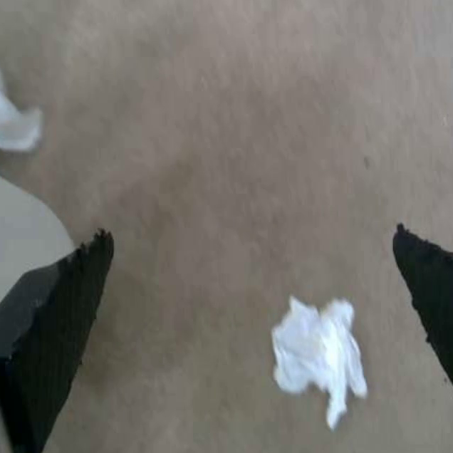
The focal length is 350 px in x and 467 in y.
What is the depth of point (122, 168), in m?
0.538
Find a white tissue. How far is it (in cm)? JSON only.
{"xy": [313, 343], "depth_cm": 40.8}
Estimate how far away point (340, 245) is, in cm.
44.6
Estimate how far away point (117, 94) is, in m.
0.565
